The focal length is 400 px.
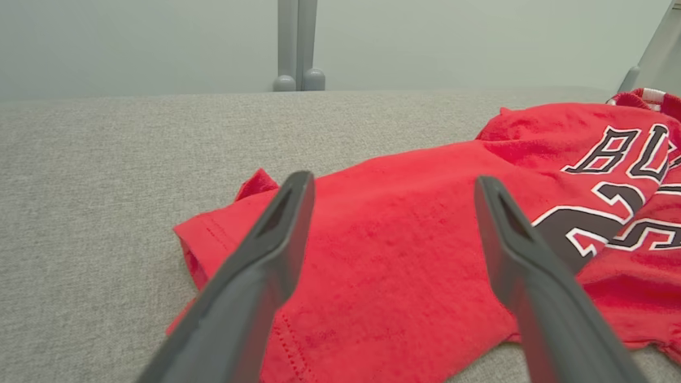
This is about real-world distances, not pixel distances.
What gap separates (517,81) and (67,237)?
0.895 meters

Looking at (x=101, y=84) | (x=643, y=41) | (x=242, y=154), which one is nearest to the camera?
(x=242, y=154)

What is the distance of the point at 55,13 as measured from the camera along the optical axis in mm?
521

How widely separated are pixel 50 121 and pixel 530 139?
1.104 ft

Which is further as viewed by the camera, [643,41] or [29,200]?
[643,41]

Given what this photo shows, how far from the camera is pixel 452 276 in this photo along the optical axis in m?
0.183

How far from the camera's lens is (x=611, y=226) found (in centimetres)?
19.4

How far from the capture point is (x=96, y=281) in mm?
194

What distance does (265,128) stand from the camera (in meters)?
0.313

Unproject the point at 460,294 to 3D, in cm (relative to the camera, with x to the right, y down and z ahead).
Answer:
(5.5, 4.7, 18.0)

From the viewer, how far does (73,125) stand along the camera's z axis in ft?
0.964

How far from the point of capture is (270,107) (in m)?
0.348

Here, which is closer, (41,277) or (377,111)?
(41,277)

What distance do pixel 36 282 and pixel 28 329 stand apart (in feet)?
0.080

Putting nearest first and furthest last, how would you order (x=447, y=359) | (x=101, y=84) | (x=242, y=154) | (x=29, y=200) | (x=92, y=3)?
1. (x=447, y=359)
2. (x=29, y=200)
3. (x=242, y=154)
4. (x=92, y=3)
5. (x=101, y=84)

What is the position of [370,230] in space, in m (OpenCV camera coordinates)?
(0.014, 0.018, 0.184)

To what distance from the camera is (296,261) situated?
0.086 metres

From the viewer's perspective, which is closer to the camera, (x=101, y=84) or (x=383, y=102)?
(x=383, y=102)

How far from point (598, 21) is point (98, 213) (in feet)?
3.359

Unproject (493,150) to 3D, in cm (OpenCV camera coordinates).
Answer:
(9.8, -2.6, 24.5)

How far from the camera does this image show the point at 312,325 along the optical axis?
0.534 feet

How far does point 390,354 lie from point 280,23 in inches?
22.43

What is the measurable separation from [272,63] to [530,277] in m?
0.639
